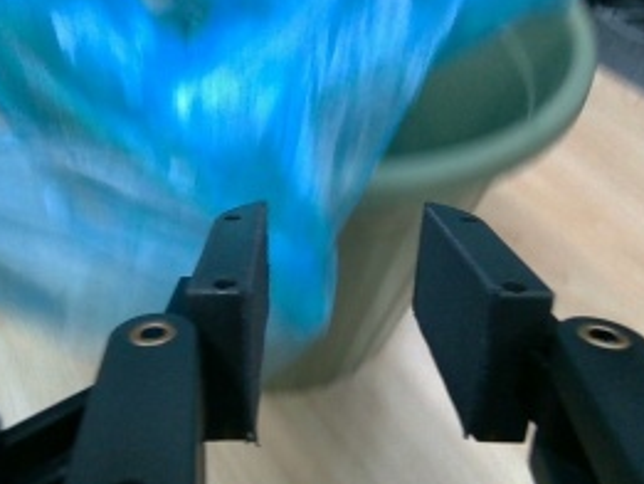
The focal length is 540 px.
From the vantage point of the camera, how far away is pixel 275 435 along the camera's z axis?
0.29m

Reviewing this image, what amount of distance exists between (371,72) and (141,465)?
0.12 m

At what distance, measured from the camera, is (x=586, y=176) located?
446 millimetres

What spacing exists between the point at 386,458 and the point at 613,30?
1.97 m

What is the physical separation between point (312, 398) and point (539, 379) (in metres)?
0.25

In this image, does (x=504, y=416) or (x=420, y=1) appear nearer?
(x=504, y=416)

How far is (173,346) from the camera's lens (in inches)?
2.57

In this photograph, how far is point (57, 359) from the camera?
30.2 centimetres

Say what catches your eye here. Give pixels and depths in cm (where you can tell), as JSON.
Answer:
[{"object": "blurred bag", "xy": [176, 90]}, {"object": "bin", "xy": [497, 102], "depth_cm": 24.8}]

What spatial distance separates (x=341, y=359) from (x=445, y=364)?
20.5 cm

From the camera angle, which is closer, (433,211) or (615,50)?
(433,211)

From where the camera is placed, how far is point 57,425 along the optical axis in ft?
0.20

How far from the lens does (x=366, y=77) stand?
14.6 cm

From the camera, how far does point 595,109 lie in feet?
1.66

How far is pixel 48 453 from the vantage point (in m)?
0.06

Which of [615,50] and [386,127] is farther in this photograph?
[615,50]

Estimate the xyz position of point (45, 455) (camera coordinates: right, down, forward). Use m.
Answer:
(-0.032, 0.025, 0.062)

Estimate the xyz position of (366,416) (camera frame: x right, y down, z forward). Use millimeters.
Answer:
(24, 97, 304)
